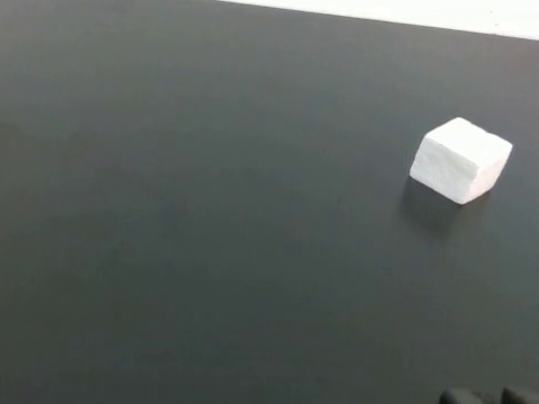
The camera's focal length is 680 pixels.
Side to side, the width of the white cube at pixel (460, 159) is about 4.8 cm.
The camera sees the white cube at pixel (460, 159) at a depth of 35.9 cm.
